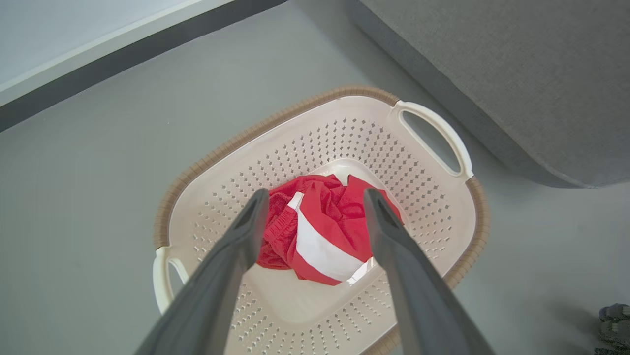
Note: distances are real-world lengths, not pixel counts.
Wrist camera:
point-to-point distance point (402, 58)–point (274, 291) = 44.2 centimetres
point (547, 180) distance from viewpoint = 34.1 centimetres
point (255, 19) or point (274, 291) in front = point (274, 291)
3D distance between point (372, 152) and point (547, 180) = 26.0 centimetres
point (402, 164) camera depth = 34.5 centimetres
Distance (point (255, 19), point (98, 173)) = 45.2 centimetres
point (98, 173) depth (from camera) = 39.8 centimetres
